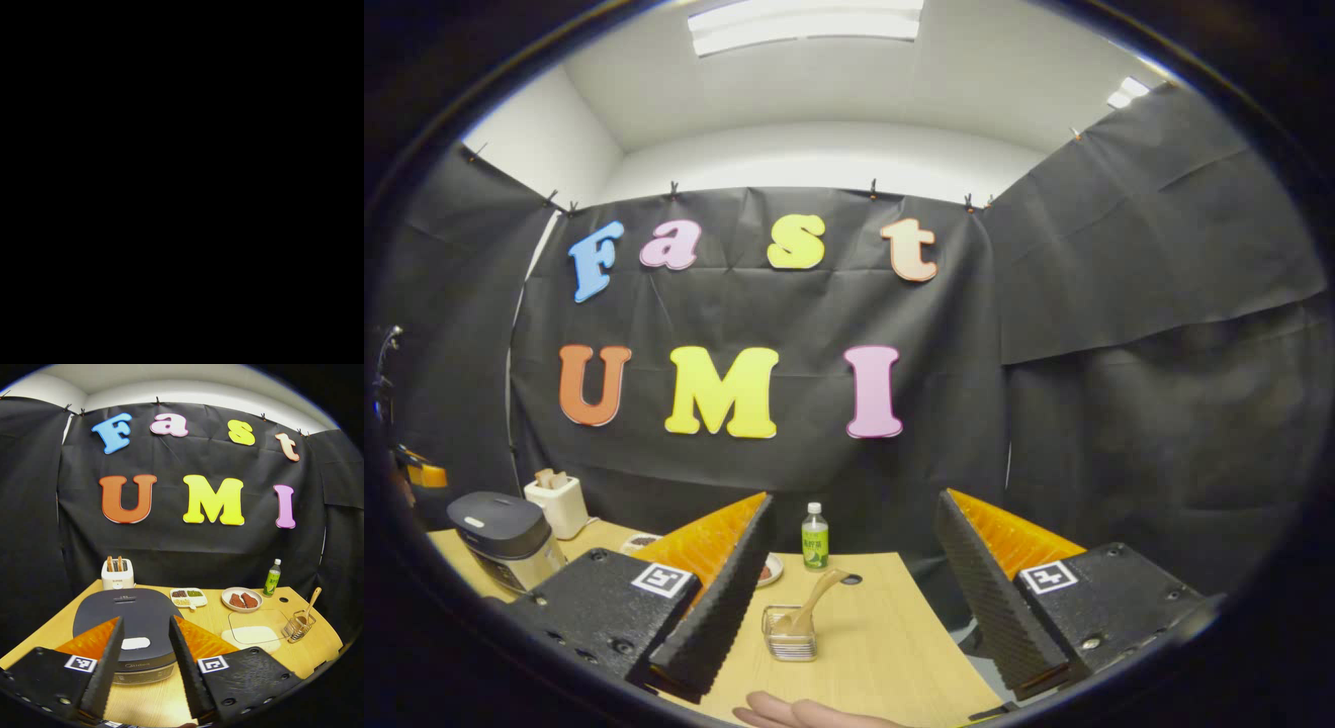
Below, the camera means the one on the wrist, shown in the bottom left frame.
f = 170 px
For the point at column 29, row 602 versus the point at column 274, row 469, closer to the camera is the point at column 29, row 602.
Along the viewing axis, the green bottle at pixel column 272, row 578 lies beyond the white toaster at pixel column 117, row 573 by 14.5 cm.
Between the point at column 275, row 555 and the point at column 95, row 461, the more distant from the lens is the point at column 275, row 555.
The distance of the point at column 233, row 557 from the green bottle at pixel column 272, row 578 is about 28.5 cm.
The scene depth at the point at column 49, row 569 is 70.9 cm.
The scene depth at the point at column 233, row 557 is 93.4 cm.
